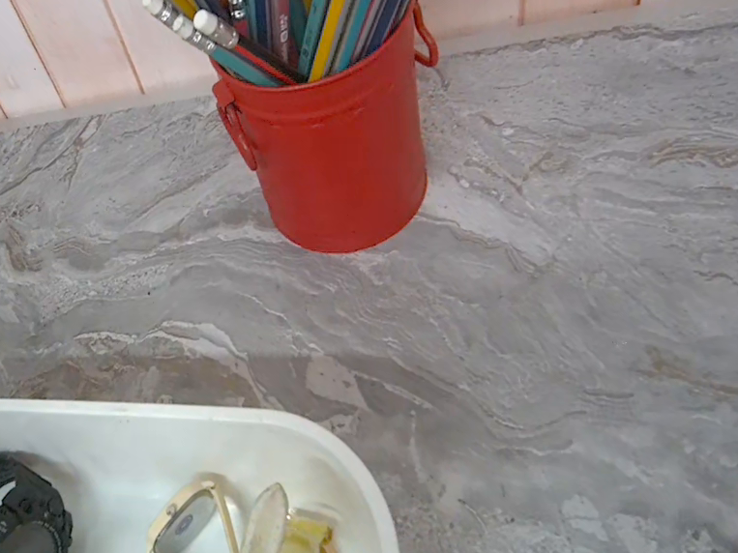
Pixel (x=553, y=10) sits 0.470 metres from the camera.
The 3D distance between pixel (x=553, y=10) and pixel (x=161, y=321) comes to 0.317 metres.
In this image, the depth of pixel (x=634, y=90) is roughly 0.411 metres.
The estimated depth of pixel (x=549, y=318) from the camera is 0.341 metres.
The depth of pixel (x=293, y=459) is 0.267 metres.
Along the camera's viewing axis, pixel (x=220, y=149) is 0.442 metres out.
